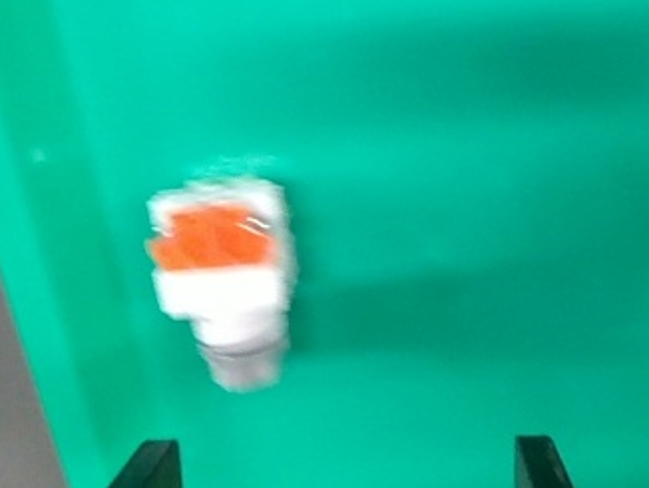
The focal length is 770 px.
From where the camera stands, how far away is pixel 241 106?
24.6 cm

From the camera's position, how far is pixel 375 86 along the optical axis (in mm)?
239

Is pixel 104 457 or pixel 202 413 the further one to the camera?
pixel 202 413

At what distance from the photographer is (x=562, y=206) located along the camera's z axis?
0.25 metres

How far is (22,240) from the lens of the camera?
0.24 meters

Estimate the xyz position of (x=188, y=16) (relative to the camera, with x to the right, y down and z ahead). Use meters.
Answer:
(-0.041, -0.069, 0.236)

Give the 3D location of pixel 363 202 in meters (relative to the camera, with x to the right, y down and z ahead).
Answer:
(0.013, -0.014, 0.254)

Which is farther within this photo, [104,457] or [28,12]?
[104,457]

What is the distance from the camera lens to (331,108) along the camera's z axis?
0.796 feet

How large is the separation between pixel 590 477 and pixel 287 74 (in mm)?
186

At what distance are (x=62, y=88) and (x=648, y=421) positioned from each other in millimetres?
231

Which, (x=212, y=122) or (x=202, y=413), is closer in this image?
(x=212, y=122)

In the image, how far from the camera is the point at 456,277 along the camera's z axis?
26.1 centimetres

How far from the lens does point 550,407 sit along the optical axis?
277mm

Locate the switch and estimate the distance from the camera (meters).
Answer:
(223, 273), 0.235 meters

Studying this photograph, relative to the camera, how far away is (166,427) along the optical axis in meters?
0.29

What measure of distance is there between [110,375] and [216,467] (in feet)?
0.20

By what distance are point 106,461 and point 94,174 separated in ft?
0.32
